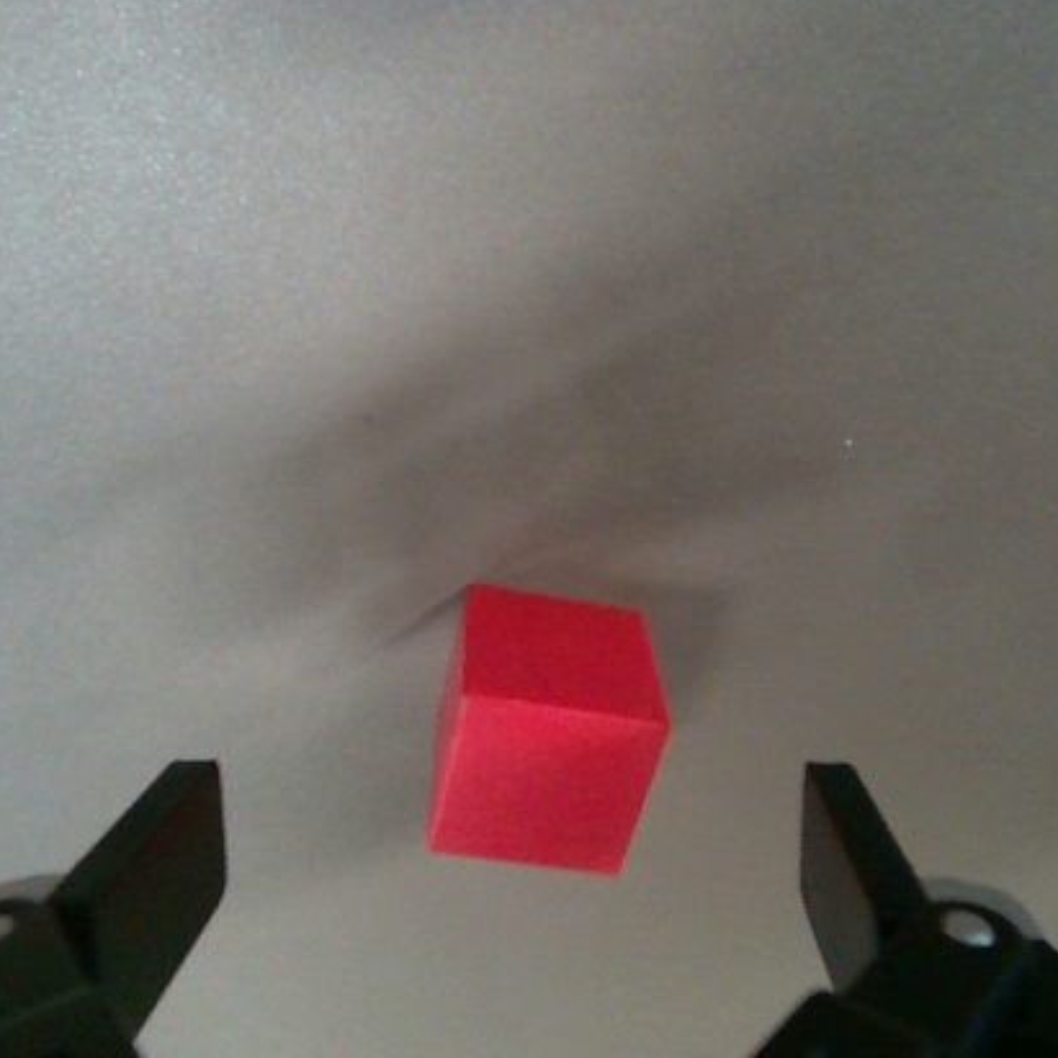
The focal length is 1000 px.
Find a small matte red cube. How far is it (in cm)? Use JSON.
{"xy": [554, 722], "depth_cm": 16.3}
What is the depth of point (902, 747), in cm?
21.1
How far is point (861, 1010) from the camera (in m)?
0.086
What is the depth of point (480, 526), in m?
0.185
